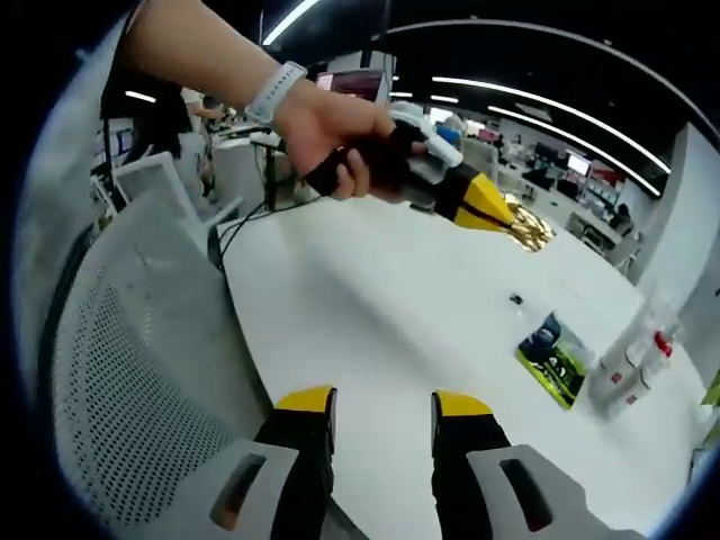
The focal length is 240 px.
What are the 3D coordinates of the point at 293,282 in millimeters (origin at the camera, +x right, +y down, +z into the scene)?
(-108, 1, 299)

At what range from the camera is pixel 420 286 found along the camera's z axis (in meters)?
0.33

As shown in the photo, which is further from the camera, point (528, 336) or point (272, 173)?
point (272, 173)

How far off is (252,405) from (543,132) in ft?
20.09

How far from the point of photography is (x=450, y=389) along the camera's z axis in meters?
0.21

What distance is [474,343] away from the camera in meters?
0.26

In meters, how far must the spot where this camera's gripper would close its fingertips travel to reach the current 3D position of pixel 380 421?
0.08

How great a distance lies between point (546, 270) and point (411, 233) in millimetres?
328

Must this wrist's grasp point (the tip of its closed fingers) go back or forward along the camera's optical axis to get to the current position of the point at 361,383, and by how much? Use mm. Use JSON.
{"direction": "forward", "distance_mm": 79}

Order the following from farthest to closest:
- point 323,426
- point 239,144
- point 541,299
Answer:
point 239,144
point 541,299
point 323,426

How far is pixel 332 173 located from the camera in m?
0.19

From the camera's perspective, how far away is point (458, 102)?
4.09 metres

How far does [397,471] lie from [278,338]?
173mm

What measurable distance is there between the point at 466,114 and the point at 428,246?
578.8 cm

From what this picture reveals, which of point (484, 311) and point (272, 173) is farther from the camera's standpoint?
point (272, 173)

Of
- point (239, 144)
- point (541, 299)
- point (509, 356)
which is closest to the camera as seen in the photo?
point (509, 356)

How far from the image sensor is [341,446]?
157 mm

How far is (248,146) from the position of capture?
126.1cm

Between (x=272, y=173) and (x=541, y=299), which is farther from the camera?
(x=272, y=173)

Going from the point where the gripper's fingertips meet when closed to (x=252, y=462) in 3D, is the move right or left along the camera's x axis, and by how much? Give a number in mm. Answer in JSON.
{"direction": "left", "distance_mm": 48}

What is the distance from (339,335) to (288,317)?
6.2cm

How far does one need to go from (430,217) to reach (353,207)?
180 mm

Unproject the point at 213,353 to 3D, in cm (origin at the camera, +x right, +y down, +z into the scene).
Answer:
(-17.0, 7.5, 19.9)

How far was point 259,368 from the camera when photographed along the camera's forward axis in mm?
197

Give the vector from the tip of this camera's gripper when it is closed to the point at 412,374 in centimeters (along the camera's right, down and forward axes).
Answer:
(2.5, 3.6, 9.4)

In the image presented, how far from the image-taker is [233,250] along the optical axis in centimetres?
33.5

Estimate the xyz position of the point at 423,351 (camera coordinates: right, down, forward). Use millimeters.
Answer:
(51, 75, 245)
